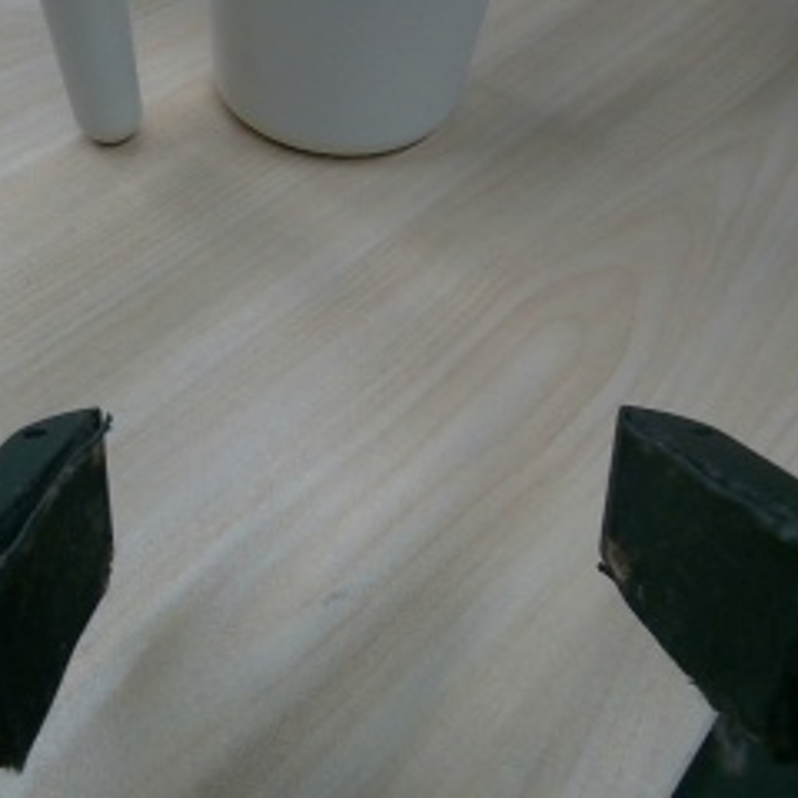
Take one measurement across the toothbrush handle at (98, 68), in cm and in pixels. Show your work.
Physical size ≈ 1.6 cm
Opposite edges: (64, 73), (133, 64)
Size in pixels = √((133 − 64)² + (73 − 64)²) = 70 px
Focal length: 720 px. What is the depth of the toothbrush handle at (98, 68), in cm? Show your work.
Depth = focal length × physical size ÷ size in pixels = 720 × 1.6 ÷ 70 = 16.5 cm
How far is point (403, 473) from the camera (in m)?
0.140
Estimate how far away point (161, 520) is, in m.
0.132
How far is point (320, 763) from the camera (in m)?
0.111
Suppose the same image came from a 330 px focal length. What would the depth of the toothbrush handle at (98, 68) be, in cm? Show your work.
Depth = focal length × physical size ÷ size in pixels = 330 × 1.6 ÷ 70 = 7.5 cm
